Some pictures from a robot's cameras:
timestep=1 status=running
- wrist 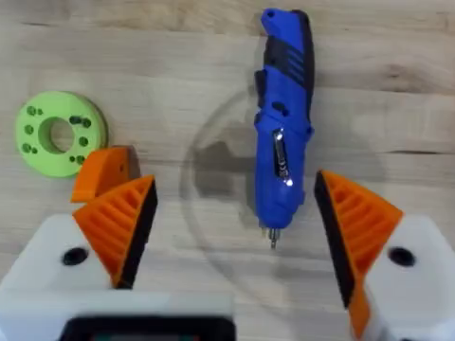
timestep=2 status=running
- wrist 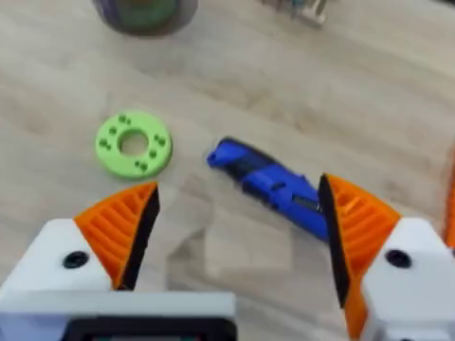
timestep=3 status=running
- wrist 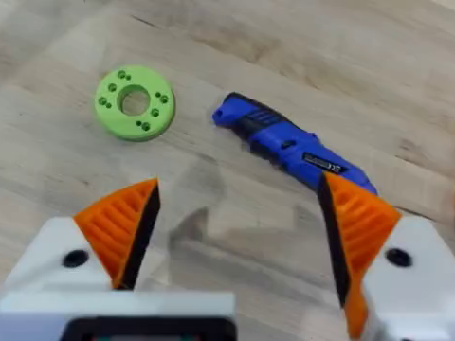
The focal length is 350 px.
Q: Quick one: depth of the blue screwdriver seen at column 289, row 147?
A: 0.374 m
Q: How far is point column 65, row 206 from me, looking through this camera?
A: 0.393 m
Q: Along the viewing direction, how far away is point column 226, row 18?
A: 0.443 m
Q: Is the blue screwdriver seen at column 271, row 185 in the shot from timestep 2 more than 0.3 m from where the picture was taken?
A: Yep
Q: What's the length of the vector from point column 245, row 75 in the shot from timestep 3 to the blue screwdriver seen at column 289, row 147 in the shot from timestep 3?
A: 0.119 m
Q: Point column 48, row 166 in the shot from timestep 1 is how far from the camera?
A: 0.355 m
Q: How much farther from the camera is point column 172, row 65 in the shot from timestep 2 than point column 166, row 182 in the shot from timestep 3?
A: 0.073 m
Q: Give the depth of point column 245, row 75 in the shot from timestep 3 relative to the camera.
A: 0.433 m
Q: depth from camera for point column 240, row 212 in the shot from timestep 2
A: 0.428 m
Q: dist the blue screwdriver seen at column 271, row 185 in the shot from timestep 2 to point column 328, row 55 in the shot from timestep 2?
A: 0.234 m
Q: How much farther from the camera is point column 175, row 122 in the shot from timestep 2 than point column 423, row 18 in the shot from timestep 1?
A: 0.122 m
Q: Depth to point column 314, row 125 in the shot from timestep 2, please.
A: 0.471 m
